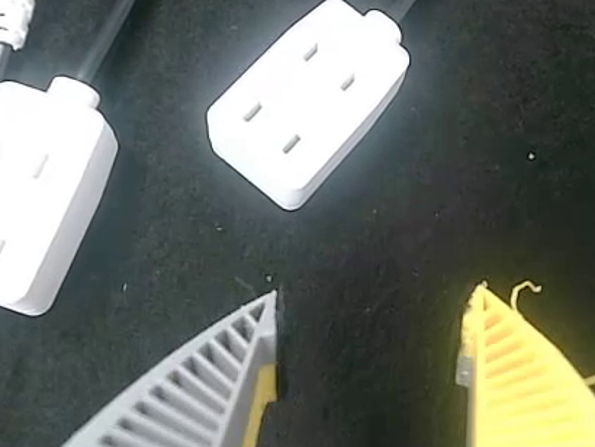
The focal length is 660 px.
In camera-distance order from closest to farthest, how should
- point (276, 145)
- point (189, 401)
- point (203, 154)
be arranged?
1. point (189, 401)
2. point (276, 145)
3. point (203, 154)

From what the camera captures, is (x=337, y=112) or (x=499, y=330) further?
(x=337, y=112)

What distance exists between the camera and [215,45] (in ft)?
0.61

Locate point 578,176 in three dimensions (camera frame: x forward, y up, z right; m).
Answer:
(0.177, 0.013, 0.077)

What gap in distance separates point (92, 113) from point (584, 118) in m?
0.13

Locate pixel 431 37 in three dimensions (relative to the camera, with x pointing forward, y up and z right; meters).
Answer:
(0.188, 0.054, 0.039)

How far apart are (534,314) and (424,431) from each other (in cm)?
4.1

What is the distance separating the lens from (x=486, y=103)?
0.18 meters

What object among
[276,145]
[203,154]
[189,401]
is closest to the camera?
[189,401]

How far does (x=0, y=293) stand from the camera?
0.15m

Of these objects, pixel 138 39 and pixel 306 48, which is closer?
pixel 306 48

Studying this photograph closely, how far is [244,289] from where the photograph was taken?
6.56 inches

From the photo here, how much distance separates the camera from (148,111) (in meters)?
0.18

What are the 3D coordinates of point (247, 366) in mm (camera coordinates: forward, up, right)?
(108, -23, -8)

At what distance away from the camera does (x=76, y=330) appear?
0.16 m

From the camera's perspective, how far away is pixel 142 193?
17.3 cm

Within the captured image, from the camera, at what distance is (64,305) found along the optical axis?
0.540 feet

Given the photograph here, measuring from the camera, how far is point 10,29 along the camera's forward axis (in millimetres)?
177

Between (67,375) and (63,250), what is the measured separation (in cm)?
3.0

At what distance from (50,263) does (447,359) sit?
96mm

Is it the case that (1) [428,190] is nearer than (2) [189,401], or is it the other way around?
(2) [189,401]

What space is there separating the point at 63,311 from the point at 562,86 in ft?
0.48
